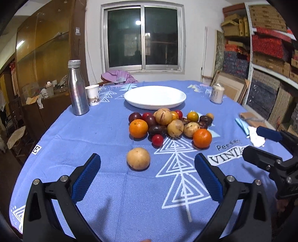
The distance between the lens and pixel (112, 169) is 20.5 centimetres.
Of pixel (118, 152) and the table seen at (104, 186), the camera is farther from pixel (118, 152).
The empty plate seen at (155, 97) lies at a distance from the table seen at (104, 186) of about 43.2 centimetres.
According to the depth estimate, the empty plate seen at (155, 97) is 51.8 centimetres from the camera.
